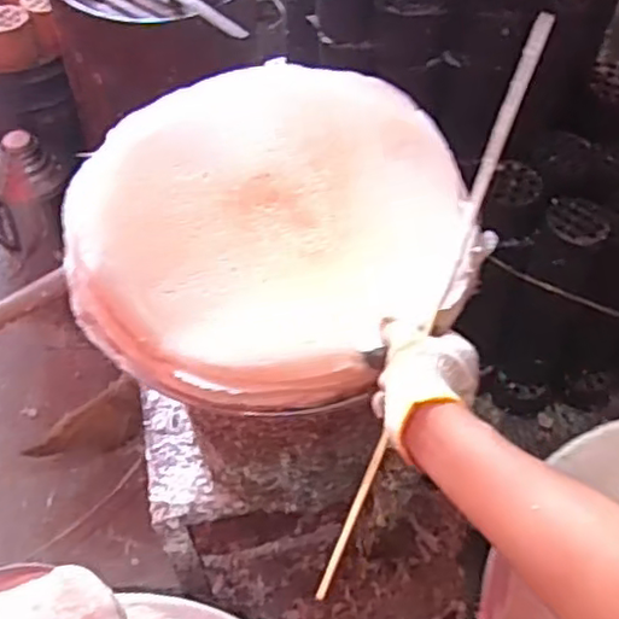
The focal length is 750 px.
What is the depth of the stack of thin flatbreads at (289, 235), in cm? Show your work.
Opposite edges: (62, 230), (460, 230)
Real size ~ 37.6 cm
Size in pixels = 460 - 62 = 398 px
Depth = focal length * real size / size in pixels = 750 * 37.6 / 398 = 70.9 cm
